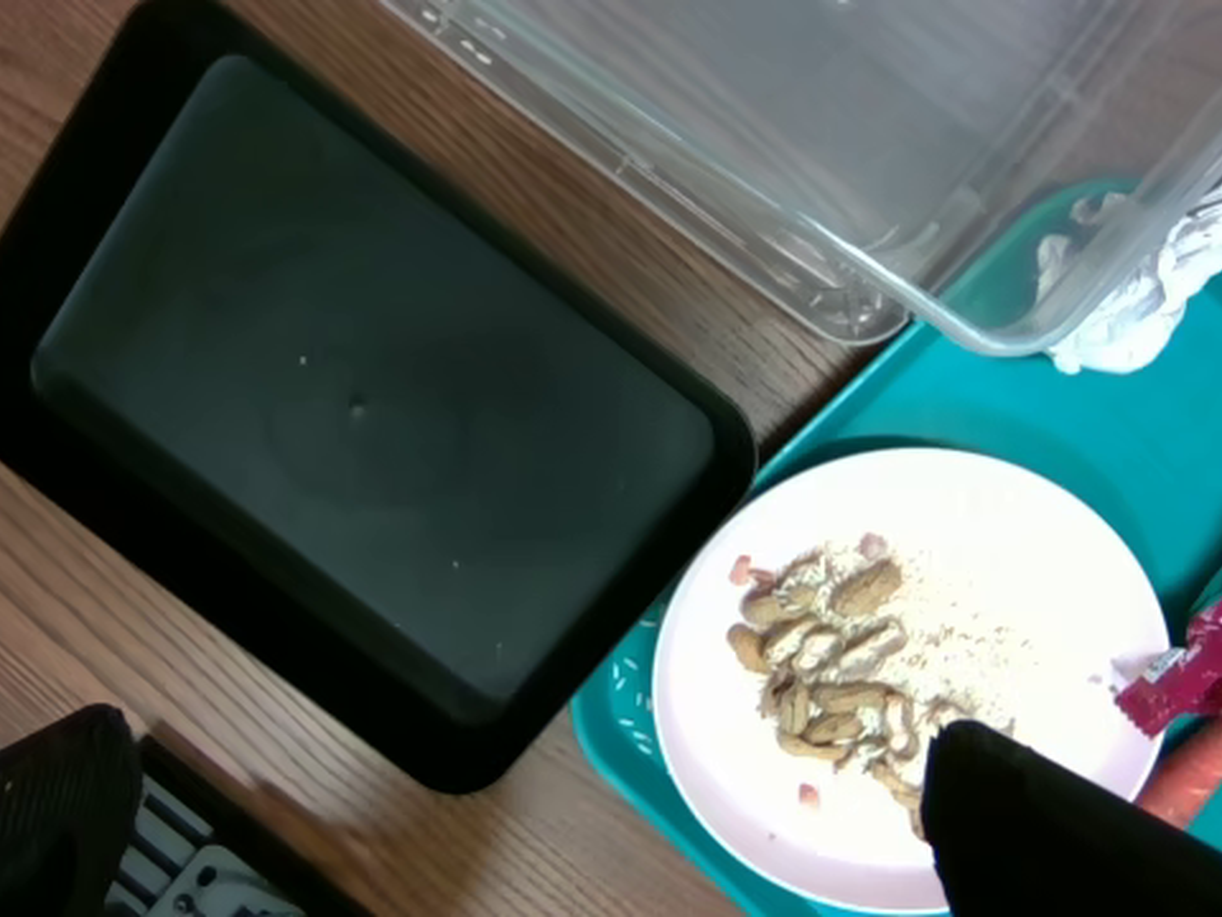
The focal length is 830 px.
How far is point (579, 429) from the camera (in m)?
0.326
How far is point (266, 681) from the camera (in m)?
0.362
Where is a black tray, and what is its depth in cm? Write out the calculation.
Position in the image: (273, 360)
Edges: (38, 176), (623, 631)
Size in the image = sqrt((623 - 38)^2 + (631 - 176)^2) = 741 px
Actual size: about 27.3 cm
Distance from the camera = focal length * actual size / size in the image = 830 * 27.3 / 741 = 30.6 cm
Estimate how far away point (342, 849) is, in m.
0.373
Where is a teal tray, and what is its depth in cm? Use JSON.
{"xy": [1174, 441], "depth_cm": 30.3}
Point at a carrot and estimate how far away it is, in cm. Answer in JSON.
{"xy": [1202, 762], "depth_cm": 30.6}
